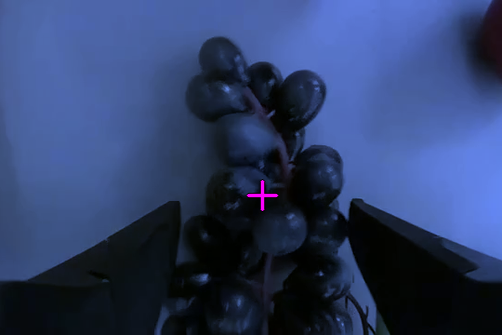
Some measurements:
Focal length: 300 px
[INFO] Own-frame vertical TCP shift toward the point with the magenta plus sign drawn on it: up
